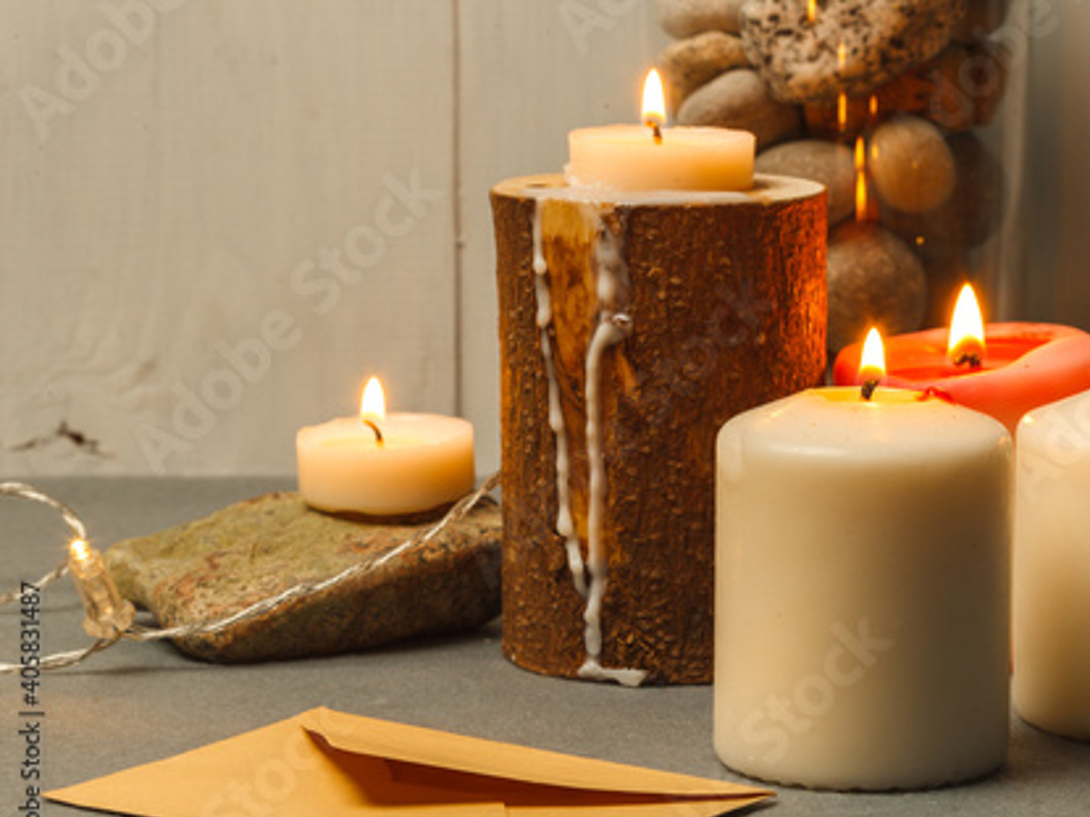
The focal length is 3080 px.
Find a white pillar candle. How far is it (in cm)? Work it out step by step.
Location: (862, 589)
Edges: (857, 390), (857, 784)
Apparent span = 784 - 390 = 394 px
True span: about 7.3 cm
Depth = focal length * true span / apparent span = 3080 * 7.3 / 394 = 57.1 cm
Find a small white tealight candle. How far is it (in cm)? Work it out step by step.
Location: (384, 461)
Edges: (298, 463), (474, 455)
Apparent span = sqrt((474 - 298)^2 + (463 - 455)^2) = 176 px
True span: about 3.9 cm
Depth = focal length * true span / apparent span = 3080 * 3.9 / 176 = 68.2 cm
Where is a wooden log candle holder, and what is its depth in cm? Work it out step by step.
Location: (639, 403)
Edges: (576, 676), (686, 193)
Apparent span = sqrt((686 - 576)^2 + (676 - 193)^2) = 495 px
True span: about 10.3 cm
Depth = focal length * true span / apparent span = 3080 * 10.3 / 495 = 64.1 cm
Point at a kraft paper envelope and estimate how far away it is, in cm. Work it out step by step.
Location: (411, 797)
Edges: (53, 792), (763, 797)
Apparent span = sqrt((763 - 53)^2 + (797 - 792)^2) = 710 px
True span: about 13.1 cm
Depth = focal length * true span / apparent span = 3080 * 13.1 / 710 = 56.8 cm
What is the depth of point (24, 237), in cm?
85.4
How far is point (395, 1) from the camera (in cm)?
84.4
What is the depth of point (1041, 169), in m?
0.816
